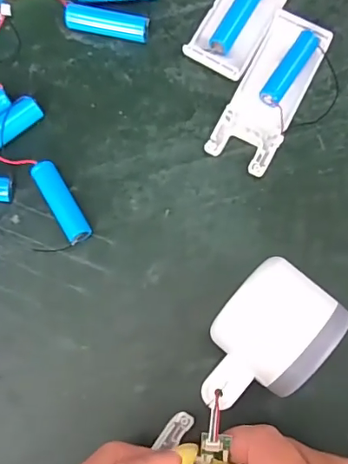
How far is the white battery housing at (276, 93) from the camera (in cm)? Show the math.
Opposite edges: (327, 30), (248, 172)
Actual size ≈ 10.3 cm
Size in pixels = √((327 - 248)² + (172 - 30)²) = 162 px
Focal length ≈ 480 px
Distance from the camera = focal length · actual size / size in pixels = 480 · 10.3 / 162 = 30.5 cm
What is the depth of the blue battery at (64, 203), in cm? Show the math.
Opposite edges: (37, 162), (82, 240)
Actual size ≈ 5.5 cm
Size in pixels = √((82 - 37)² + (240 - 162)²) = 90 px
Distance from the camera = focal length · actual size / size in pixels = 480 · 5.5 / 90 = 29.3 cm
